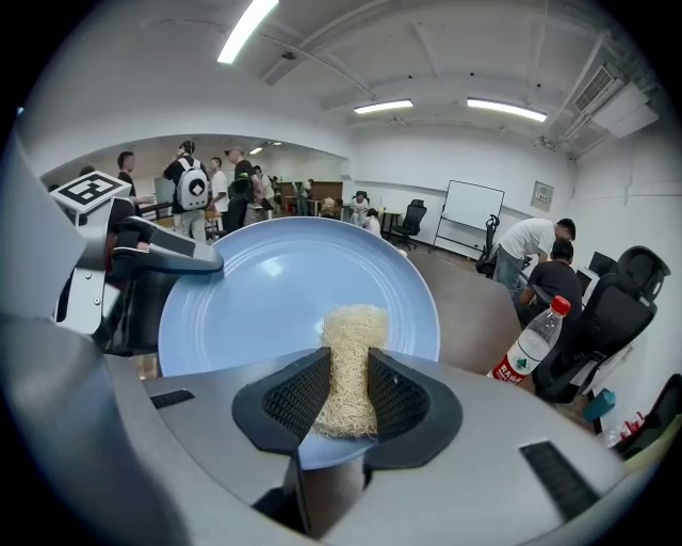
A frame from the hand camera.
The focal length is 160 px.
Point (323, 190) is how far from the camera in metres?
Approx. 5.33 m.

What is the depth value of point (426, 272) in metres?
Approx. 0.72 m.

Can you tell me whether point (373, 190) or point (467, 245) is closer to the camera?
Point (467, 245).

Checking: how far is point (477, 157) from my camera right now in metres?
Approx. 2.43 m.

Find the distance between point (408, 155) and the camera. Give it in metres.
Approx. 3.36 m.

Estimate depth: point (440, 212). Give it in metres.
Approx. 3.35 m.

